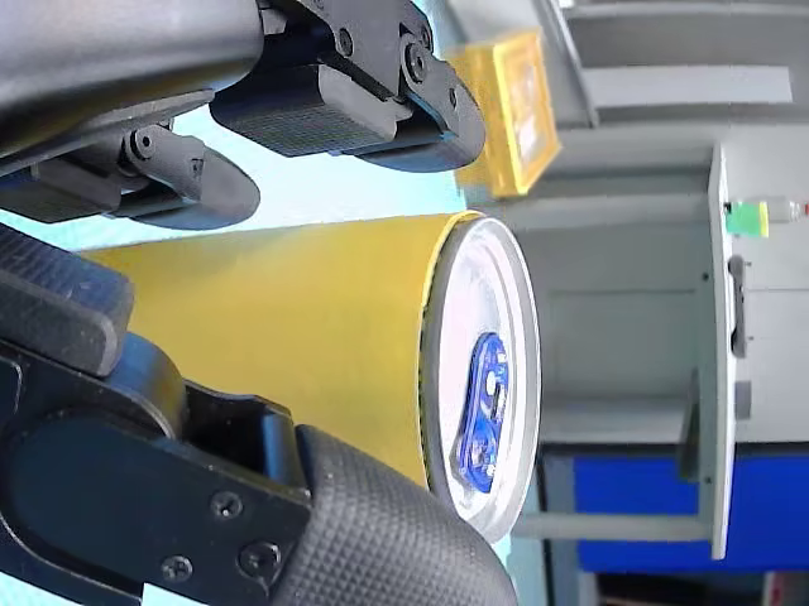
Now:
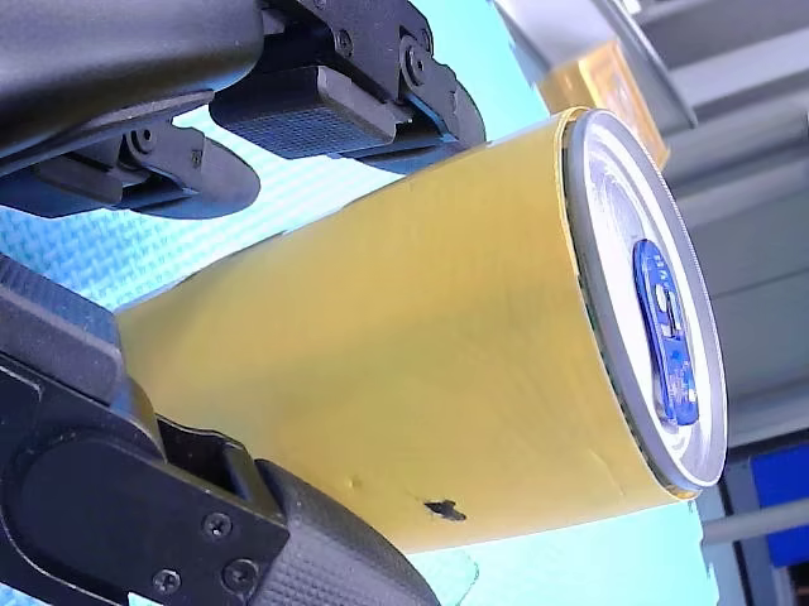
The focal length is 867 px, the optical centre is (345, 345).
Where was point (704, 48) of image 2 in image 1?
[625, 56]
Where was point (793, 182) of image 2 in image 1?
[681, 210]
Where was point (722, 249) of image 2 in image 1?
[591, 250]
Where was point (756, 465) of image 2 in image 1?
[579, 466]
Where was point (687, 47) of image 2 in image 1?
[607, 51]
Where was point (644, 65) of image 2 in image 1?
[558, 58]
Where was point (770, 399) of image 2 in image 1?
[607, 406]
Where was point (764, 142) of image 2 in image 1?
[661, 160]
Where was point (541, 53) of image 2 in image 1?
[461, 26]
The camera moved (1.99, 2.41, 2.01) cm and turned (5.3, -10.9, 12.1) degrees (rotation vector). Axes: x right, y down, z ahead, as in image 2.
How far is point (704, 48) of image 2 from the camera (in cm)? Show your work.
In image 1: (625, 56)
Lens distortion: too large to triangulate
Depth ≈ 230.9 cm
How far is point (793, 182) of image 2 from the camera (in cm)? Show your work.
In image 1: (681, 210)
Lens distortion: too large to triangulate
Depth ≈ 137.3 cm
